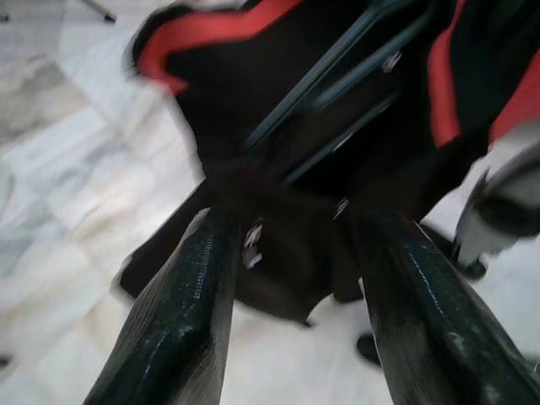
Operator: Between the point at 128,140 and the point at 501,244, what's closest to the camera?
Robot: Looking at the point at 128,140 and the point at 501,244, the camera sits closer to the point at 501,244.
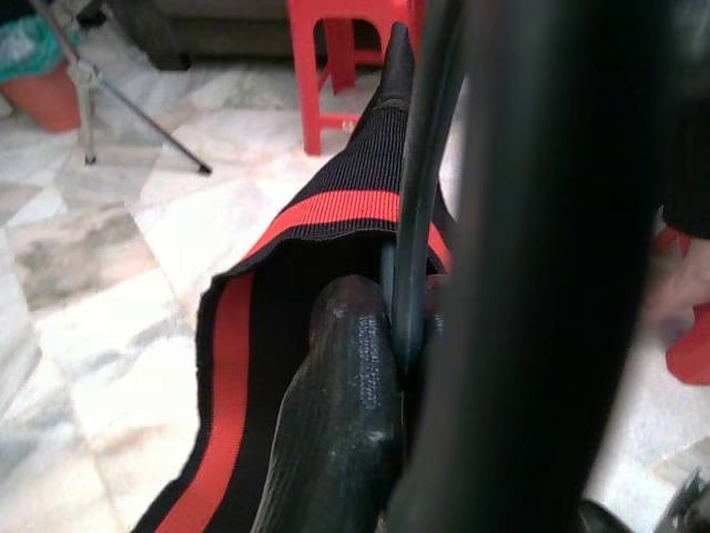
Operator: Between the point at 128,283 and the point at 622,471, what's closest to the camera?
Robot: Looking at the point at 128,283 and the point at 622,471, the camera sits closer to the point at 622,471.
